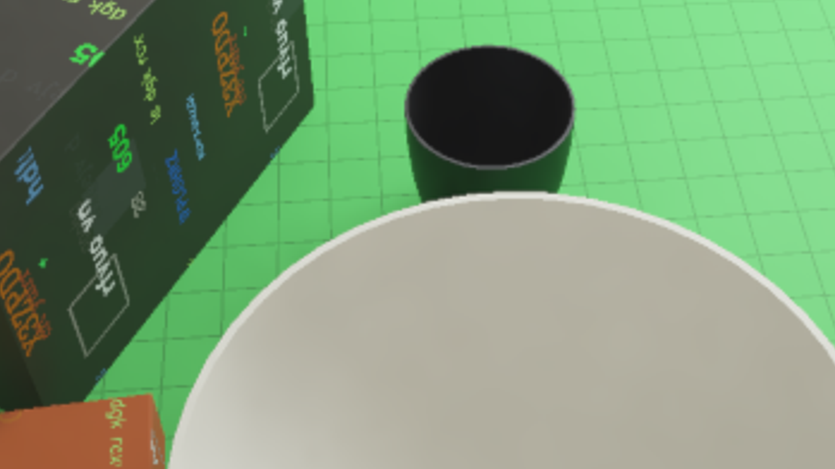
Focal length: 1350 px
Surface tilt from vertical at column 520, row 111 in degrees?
7
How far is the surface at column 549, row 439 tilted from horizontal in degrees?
32
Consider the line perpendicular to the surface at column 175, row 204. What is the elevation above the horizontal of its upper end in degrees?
0
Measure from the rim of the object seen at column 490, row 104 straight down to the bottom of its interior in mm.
81
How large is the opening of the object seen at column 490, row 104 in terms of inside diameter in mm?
78
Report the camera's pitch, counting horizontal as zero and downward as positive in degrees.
52
